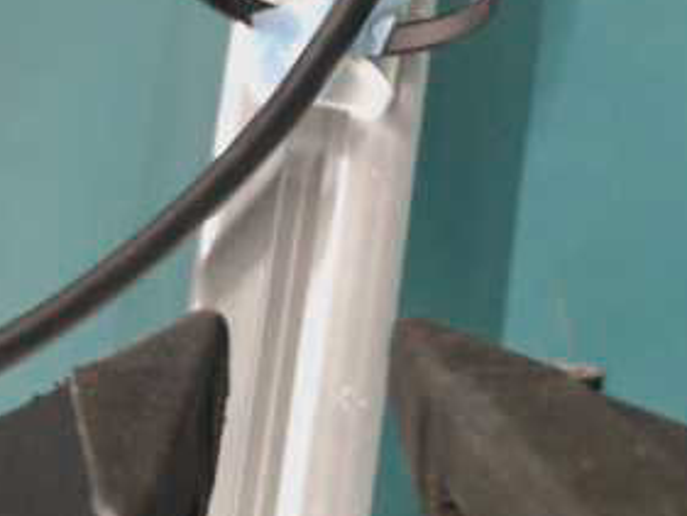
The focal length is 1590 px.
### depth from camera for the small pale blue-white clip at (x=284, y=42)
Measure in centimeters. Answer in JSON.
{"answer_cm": 22.1}

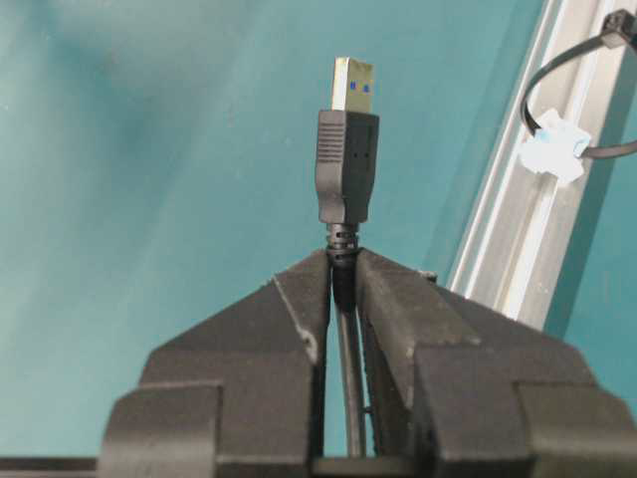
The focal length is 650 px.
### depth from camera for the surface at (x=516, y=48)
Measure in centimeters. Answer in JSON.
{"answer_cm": 26.9}

